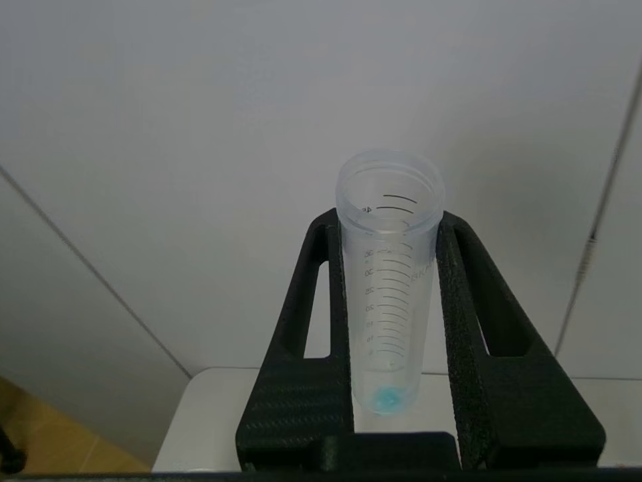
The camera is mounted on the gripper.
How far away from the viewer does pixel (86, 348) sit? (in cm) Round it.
56 centimetres
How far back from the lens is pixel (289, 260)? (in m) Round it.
0.34 metres
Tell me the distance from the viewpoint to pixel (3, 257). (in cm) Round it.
43 centimetres
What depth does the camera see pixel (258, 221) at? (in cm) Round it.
32 centimetres
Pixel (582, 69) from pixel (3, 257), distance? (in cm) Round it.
49 centimetres
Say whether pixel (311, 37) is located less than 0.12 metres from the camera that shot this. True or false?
false
